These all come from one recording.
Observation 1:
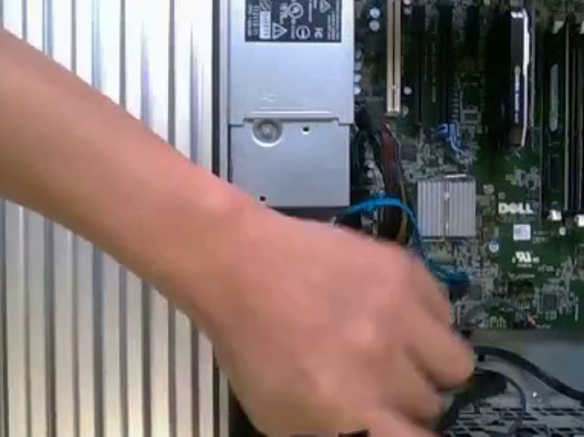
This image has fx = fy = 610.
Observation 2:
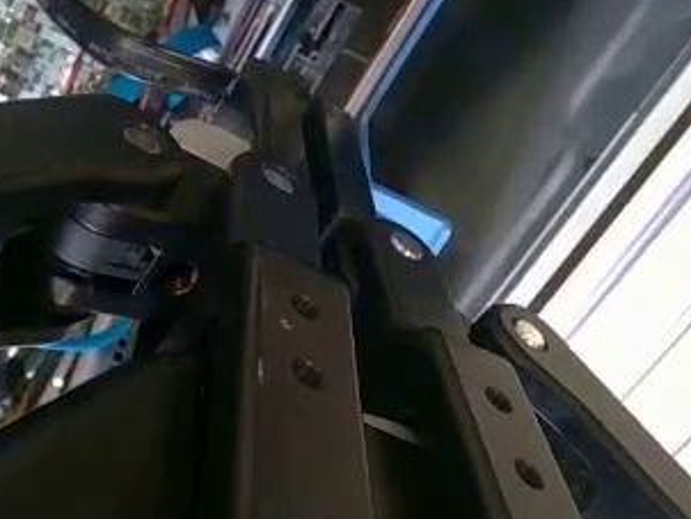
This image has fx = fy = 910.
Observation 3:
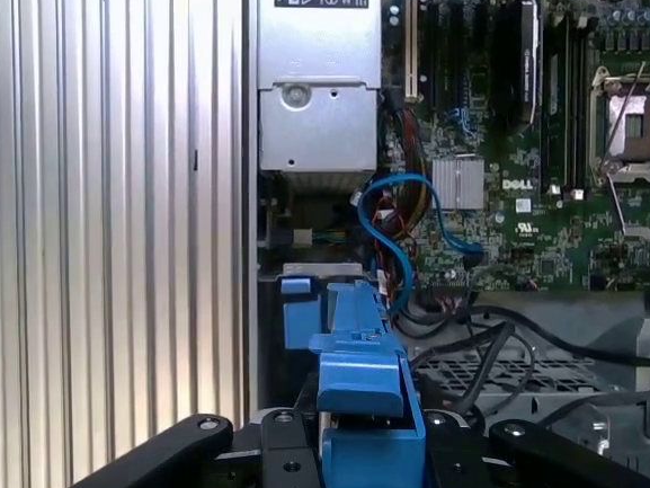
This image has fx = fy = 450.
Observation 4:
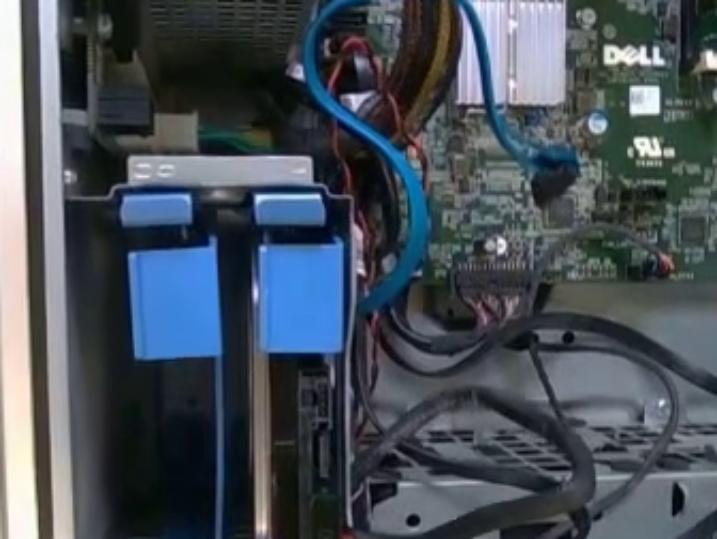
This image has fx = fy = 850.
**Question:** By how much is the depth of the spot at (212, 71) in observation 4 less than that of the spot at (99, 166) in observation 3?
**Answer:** 2.4 inches

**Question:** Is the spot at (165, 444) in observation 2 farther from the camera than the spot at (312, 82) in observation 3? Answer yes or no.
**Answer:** no

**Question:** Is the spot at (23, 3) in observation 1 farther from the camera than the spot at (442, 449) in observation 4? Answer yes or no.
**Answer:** yes

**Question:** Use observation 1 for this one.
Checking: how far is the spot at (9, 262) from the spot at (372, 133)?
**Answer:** 11.5 inches

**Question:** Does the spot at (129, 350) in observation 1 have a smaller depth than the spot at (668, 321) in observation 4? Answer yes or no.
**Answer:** no

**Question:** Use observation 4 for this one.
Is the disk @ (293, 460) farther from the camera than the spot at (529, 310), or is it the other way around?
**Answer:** the spot at (529, 310)

